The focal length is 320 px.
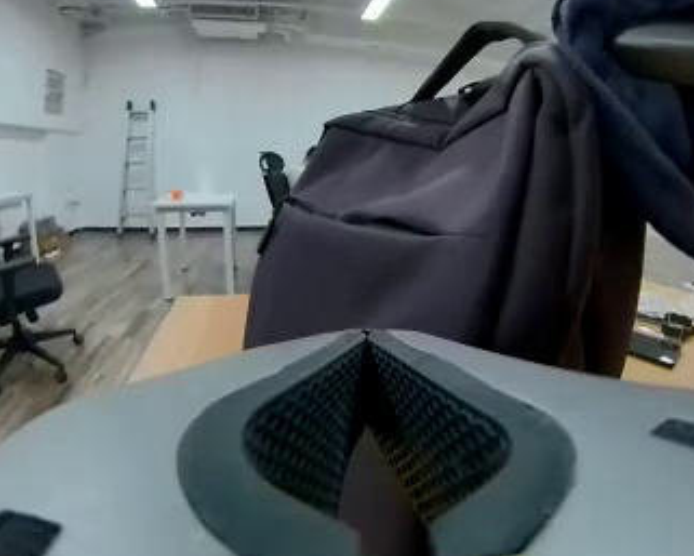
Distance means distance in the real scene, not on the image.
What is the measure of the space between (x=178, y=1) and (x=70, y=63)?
73.28 inches

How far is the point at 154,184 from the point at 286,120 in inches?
82.33

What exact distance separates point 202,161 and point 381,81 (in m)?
2.905

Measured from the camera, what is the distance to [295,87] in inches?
159.35

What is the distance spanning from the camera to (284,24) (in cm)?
328.5

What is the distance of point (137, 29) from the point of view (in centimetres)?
330.7

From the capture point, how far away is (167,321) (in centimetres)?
68.5

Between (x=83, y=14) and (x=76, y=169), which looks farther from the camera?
(x=76, y=169)

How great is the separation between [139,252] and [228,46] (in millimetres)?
3026

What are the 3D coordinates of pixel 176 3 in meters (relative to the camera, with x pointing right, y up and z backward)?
(-2.161, 3.101, -2.740)

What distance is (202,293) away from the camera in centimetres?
273.8

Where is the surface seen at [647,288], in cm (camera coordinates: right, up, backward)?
(74.9, -8.2, -67.0)

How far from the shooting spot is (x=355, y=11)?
3.265 m

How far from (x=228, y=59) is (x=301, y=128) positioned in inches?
58.30

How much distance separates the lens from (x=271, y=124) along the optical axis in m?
4.157

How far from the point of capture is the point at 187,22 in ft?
11.245

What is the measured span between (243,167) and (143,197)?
149.4 cm

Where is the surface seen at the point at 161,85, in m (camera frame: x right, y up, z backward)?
(-2.684, 2.505, -3.684)

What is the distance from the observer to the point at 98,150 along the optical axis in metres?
3.791
